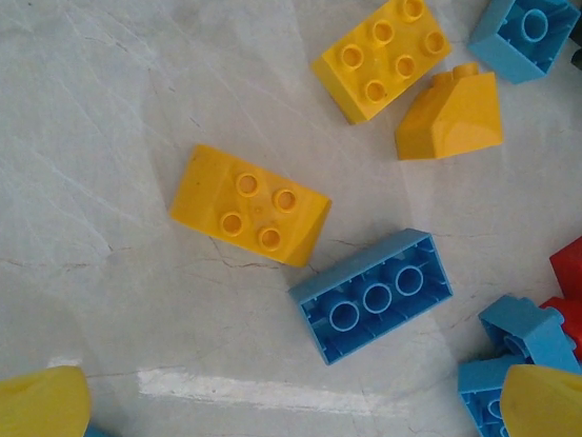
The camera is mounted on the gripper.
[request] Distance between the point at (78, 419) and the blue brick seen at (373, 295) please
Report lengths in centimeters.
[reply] 12
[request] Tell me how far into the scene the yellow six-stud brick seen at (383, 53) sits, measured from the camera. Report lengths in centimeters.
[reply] 16
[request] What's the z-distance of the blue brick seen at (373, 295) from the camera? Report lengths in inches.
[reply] 7
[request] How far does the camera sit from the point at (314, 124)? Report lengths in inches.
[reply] 7
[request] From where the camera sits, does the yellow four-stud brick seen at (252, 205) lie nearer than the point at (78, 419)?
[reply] no
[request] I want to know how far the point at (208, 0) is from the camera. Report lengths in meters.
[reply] 0.17
